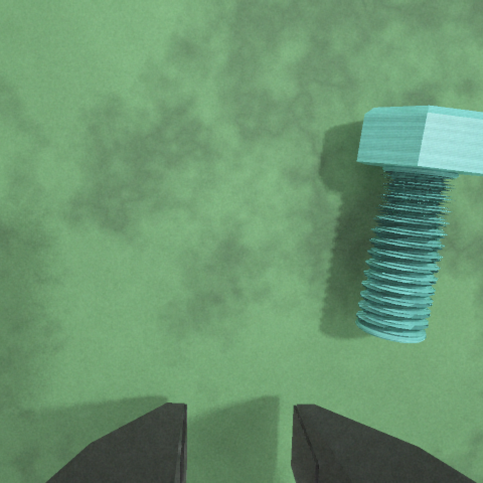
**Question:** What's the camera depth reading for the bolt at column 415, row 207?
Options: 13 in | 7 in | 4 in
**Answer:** 4 in

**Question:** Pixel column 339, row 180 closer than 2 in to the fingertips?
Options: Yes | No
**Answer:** No

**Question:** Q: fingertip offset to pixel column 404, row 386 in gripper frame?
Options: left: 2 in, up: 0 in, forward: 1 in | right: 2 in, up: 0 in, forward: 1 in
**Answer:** right: 2 in, up: 0 in, forward: 1 in

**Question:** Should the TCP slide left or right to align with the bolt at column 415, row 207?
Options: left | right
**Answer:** right

